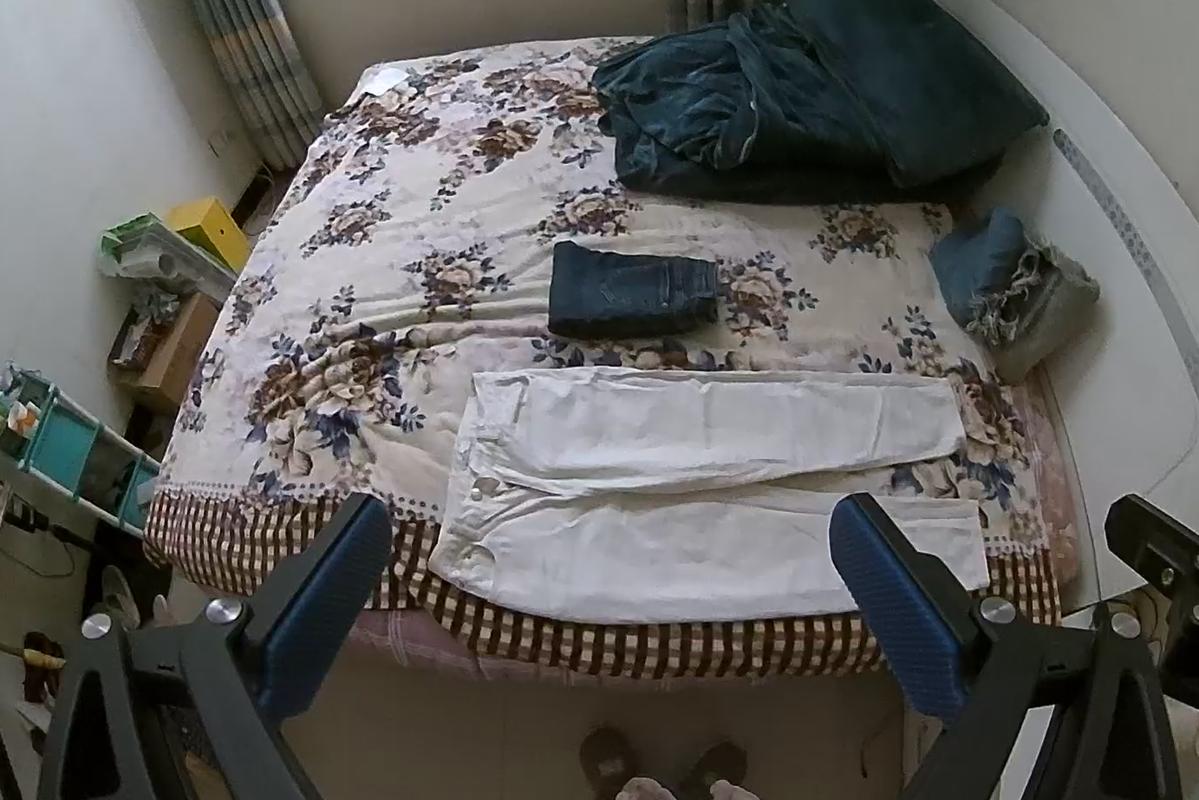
how long is the thing, the dark garment near <602, 293>
Answer: Maybe 0.182 m.
